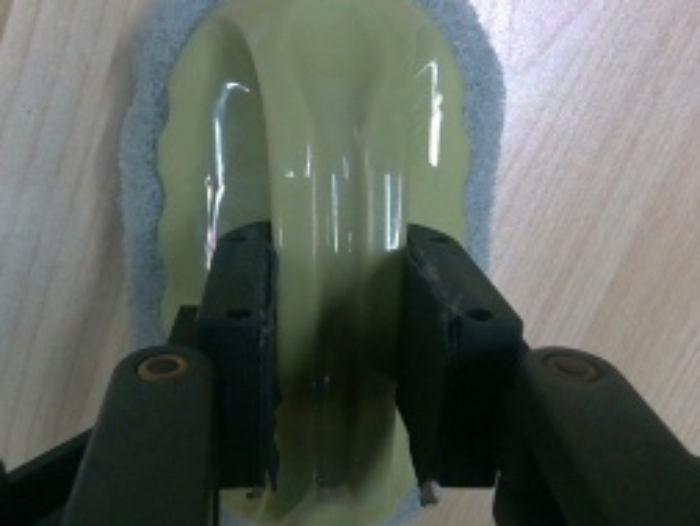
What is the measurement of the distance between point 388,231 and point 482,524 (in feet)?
0.391

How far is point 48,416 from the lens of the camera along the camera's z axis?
0.491 ft

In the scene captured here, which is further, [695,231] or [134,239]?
[695,231]

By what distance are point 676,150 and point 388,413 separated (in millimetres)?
109

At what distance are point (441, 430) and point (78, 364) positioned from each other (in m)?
0.105

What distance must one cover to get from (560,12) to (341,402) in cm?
10.7

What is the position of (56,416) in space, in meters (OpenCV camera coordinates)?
(-0.077, 0.041, 0.150)

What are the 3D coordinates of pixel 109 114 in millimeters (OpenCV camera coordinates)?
(-56, -34, 133)

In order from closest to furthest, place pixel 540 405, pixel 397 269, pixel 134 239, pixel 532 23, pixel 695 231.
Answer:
pixel 540 405, pixel 397 269, pixel 134 239, pixel 532 23, pixel 695 231

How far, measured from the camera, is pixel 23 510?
5.9 centimetres

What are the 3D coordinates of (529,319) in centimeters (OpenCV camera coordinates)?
(4.6, 1.5, 16.4)

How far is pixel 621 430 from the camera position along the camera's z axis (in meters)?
0.066

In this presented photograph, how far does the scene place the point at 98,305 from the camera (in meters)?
0.144

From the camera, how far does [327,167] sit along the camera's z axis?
9.2 centimetres

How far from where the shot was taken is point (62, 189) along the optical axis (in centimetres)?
13.6

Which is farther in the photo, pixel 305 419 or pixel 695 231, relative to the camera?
pixel 695 231

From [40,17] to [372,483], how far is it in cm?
11.9

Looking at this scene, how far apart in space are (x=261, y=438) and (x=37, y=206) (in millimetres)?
92

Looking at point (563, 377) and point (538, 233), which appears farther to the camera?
point (538, 233)

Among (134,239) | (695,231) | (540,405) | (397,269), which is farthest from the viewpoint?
(695,231)

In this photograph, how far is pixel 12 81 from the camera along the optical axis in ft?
0.419

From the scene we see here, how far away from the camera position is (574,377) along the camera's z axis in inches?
2.94

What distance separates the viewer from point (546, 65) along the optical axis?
5.83 inches
